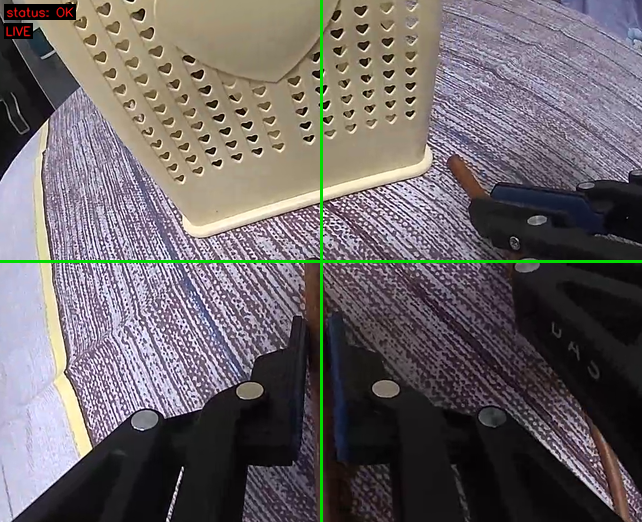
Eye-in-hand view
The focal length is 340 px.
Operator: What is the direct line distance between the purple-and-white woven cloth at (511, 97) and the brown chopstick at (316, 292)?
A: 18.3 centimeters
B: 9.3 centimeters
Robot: A
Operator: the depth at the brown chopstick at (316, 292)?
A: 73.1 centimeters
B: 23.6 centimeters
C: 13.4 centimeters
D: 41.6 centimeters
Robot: C
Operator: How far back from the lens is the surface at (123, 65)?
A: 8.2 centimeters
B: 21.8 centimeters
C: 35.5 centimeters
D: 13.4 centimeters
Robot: A
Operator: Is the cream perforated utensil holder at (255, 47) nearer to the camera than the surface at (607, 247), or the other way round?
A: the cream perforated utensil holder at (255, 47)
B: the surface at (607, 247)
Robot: B
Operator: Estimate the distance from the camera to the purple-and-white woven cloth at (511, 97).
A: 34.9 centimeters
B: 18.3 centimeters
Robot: B
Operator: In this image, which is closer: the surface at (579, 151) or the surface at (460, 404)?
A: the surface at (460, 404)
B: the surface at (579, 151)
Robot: A
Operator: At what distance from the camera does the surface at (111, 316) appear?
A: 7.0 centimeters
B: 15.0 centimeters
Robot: B
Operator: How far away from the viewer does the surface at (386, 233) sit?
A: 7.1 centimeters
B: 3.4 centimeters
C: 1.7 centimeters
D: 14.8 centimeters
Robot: D
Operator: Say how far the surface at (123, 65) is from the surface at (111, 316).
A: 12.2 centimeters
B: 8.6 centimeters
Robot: A
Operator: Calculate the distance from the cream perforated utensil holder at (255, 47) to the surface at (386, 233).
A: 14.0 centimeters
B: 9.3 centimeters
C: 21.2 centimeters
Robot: B
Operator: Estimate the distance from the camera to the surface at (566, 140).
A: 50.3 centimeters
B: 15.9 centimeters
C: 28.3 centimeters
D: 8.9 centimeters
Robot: B
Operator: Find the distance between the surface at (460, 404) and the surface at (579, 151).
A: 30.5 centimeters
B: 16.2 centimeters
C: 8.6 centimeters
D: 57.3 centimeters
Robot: B
